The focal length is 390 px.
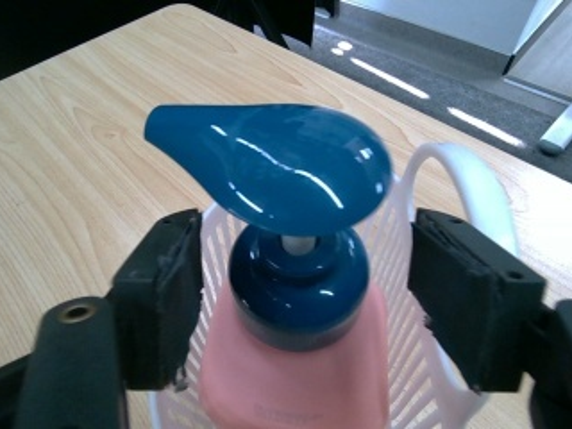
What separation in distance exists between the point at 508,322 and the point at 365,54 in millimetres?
1580

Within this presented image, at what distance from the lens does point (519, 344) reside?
0.07 m

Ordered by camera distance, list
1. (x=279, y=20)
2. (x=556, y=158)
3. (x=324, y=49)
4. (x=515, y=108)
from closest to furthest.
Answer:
1. (x=556, y=158)
2. (x=515, y=108)
3. (x=279, y=20)
4. (x=324, y=49)

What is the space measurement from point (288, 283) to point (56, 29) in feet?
3.93

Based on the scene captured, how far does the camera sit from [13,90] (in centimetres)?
38.0

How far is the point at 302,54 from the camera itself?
152.9cm

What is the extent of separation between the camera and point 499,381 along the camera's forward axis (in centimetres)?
7.3

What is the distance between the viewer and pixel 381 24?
1.56m

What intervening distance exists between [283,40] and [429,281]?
1.52 metres

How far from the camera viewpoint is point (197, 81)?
381 mm

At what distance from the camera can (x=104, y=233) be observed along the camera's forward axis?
270mm

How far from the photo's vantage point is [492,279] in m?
0.07

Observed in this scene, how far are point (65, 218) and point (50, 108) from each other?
14.7 cm

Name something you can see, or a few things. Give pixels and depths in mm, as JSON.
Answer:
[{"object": "pink pump bottle", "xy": [297, 358], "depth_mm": 103}]

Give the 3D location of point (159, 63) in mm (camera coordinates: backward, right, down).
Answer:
(-403, -133, -159)

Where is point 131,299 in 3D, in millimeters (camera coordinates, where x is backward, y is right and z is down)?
(-67, -27, 15)

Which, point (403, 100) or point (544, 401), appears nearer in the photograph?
point (544, 401)

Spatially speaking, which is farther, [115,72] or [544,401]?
[115,72]
